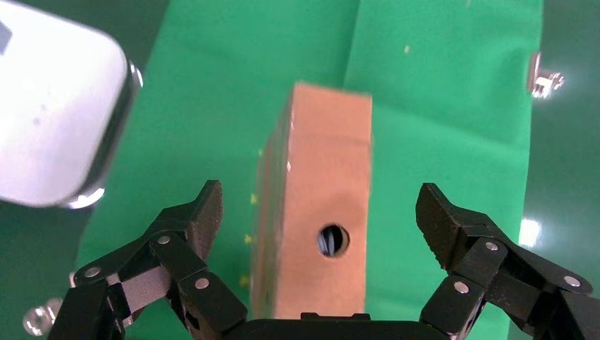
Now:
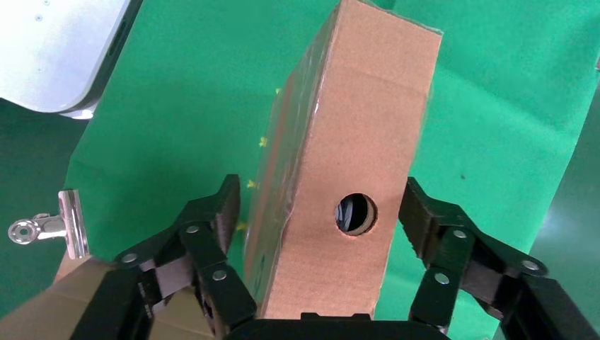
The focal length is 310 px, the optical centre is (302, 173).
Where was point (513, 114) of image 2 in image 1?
[467, 138]
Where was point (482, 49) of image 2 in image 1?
[427, 90]
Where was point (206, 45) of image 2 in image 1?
[194, 124]
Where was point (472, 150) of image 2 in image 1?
[440, 174]
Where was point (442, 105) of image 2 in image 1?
[404, 140]
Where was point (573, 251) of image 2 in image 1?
[554, 251]
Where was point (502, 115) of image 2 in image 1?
[458, 140]
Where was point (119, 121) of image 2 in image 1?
[124, 199]
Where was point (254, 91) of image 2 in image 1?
[240, 155]
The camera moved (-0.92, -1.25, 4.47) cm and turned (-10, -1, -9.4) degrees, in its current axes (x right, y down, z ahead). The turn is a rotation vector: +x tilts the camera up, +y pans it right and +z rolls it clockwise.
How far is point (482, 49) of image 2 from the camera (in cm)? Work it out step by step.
Match in image 1: (427, 90)
Lens distortion: small
Without the rotation = (427, 90) rotated by (10, 1, 9.4) degrees = (458, 52)
Disparity in x = 458 - 482 = -24 px
Pixels from centre = 458 - 302 = 156 px
Depth = (focal length × move right - pixels from centre × move ahead) / disparity = (310 × (-0.92) - 156 × 4.47) / (-24) = (-285.2 - 697.32) / (-24) = -982.52 / (-24) = 40.9 cm
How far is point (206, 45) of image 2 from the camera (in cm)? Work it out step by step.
Match in image 1: (194, 124)
Lens distortion: small
Without the rotation = (194, 124) rotated by (10, 1, 9.4) degrees = (209, 49)
Disparity in y = 49 - 45 = 4 px, too small to triangulate
Estimated depth ≈ 36.0 cm
